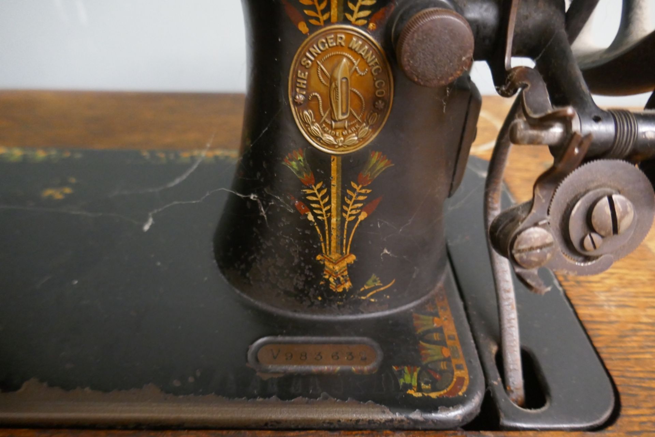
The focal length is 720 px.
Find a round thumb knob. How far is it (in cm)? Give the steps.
Location: (435, 47)
Edge pixels: (410, 79), (460, 15)
Apparent size = sqrt((460 - 410)**2 + (79 - 15)**2) = 81 px
True size ~ 2.4 cm
Distance from the camera = focal length * true size / apparent size = 720 * 2.4 / 81 = 21.3 cm
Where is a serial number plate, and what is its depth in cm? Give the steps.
Location: (315, 355)
Edge pixels: (248, 354), (380, 355)
Apparent size = sqrt((380 - 248)**2 + (355 - 354)**2) = 132 px
True size ~ 4.8 cm
Distance from the camera = focal length * true size / apparent size = 720 * 4.8 / 132 = 26.2 cm
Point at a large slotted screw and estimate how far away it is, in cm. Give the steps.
Location: (612, 215)
Edge pixels: (594, 228), (630, 202)
Apparent size = sqrt((630 - 594)**2 + (228 - 202)**2) = 44 px
True size ~ 1.4 cm
Distance from the camera = focal length * true size / apparent size = 720 * 1.4 / 44 = 22.9 cm
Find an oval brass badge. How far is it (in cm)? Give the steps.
Location: (340, 88)
Edge pixels: (340, 25), (340, 153)
Apparent size = 153 - 25 = 128 px
True size ~ 4.1 cm
Distance from the camera = focal length * true size / apparent size = 720 * 4.1 / 128 = 23.1 cm
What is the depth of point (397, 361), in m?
0.261
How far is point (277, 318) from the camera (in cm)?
27.5
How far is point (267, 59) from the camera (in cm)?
23.9
